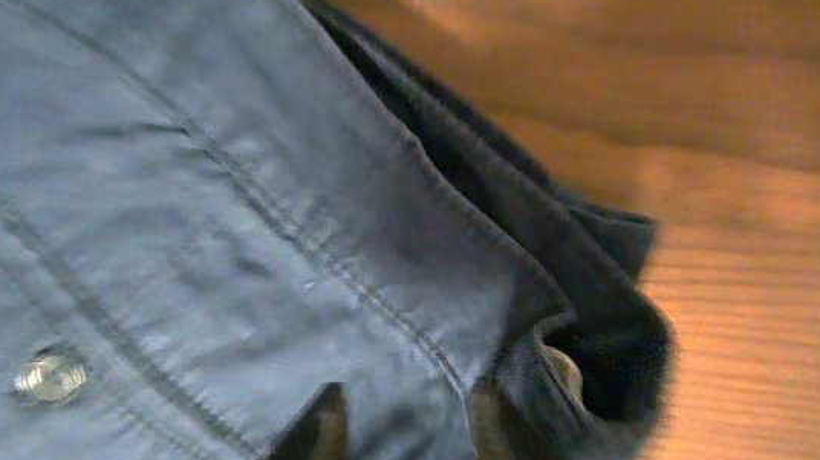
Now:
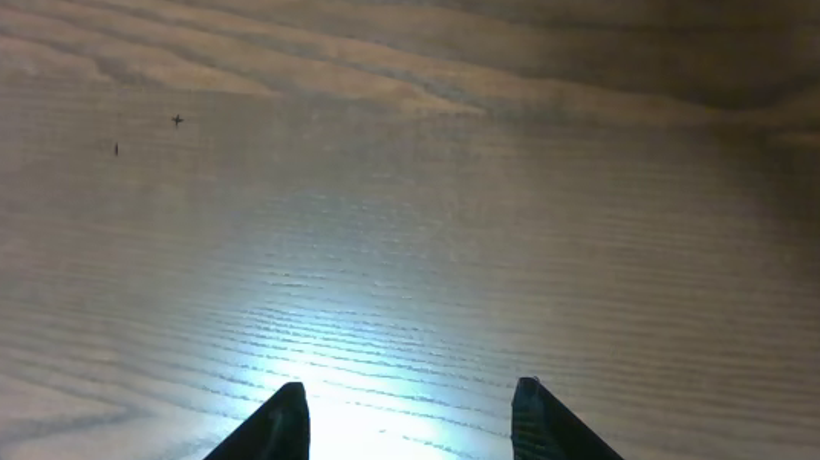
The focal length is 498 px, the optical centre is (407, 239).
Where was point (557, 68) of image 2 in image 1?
[675, 124]
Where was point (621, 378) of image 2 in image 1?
out of view
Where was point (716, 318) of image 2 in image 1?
out of view
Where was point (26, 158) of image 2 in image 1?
out of view
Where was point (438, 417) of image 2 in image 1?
out of view
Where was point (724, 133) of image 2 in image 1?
out of view
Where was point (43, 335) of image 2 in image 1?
out of view
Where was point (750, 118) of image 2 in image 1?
out of view
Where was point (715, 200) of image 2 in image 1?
out of view
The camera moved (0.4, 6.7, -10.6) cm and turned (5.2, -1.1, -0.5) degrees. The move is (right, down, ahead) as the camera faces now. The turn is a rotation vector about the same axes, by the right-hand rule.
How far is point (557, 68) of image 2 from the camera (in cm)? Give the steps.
Same point in image 1: (675, 124)
Lens distortion: small
With the camera's turn undone = (675, 124) rotated by (-5.2, 1.1, 0.5) degrees = (684, 172)
Shift in x = 684 - 557 = 127 px
Pixels from centre = 684 - 407 = 277 px
Depth = (focal length · move right - pixels from centre · move ahead) / shift = (498 · 0.4 - 277 · (-10.6)) / 127 = (199.2 - (-2936.2)) / 127 = 3135.4 / 127 = 24.7 cm
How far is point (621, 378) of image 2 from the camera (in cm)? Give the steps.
Same point in image 1: out of view, so can't triangulate
Depth ≈ 25.4 cm
